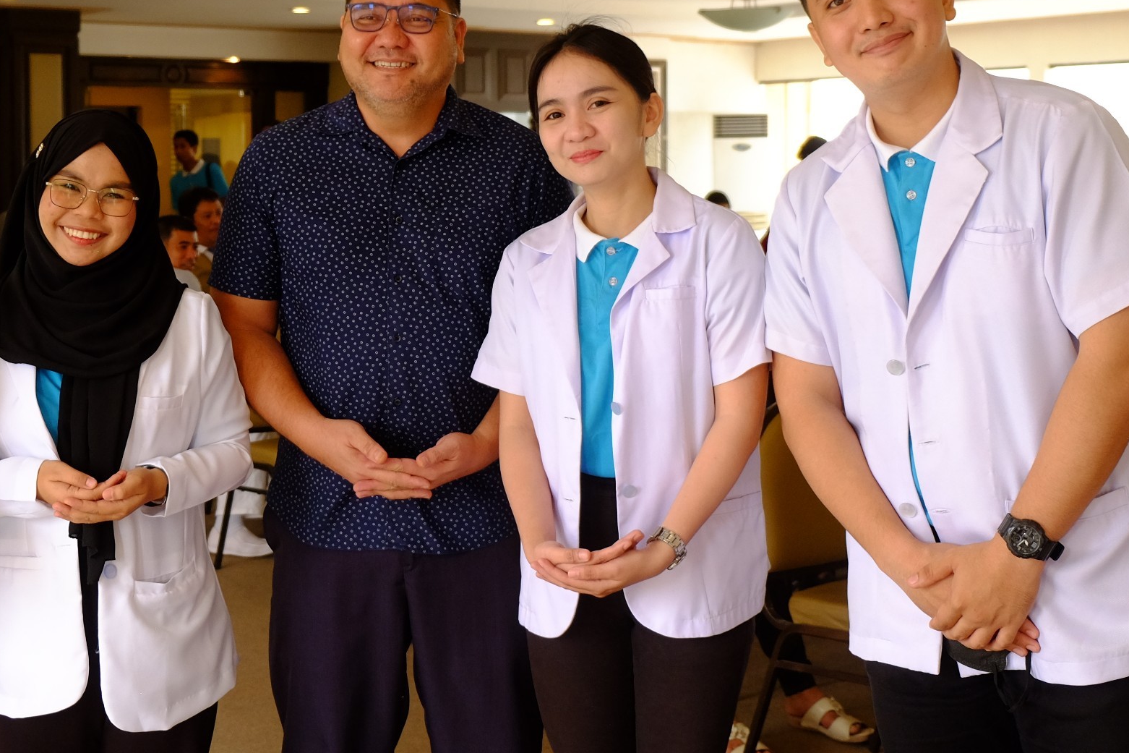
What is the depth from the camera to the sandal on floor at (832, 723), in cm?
386.4
